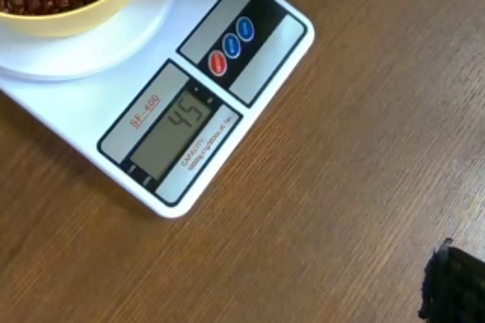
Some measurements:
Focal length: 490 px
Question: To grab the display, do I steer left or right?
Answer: left

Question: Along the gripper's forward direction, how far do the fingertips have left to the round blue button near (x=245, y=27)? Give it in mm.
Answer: 222 mm

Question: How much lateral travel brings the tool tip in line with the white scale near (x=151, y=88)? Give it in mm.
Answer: left: 30 mm

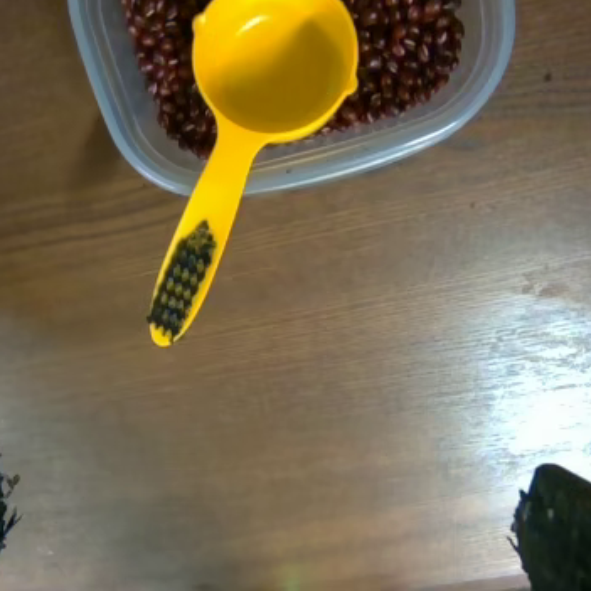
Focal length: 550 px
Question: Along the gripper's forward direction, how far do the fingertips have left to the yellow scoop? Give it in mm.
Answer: 169 mm

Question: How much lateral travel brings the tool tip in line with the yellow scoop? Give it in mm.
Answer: right: 2 mm

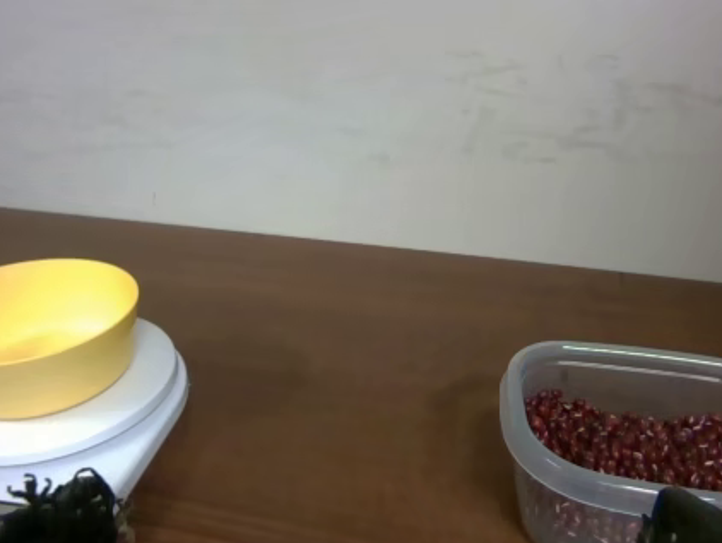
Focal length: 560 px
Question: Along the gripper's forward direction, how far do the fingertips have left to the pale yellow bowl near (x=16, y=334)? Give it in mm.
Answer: 246 mm

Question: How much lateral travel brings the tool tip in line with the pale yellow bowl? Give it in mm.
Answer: left: 243 mm

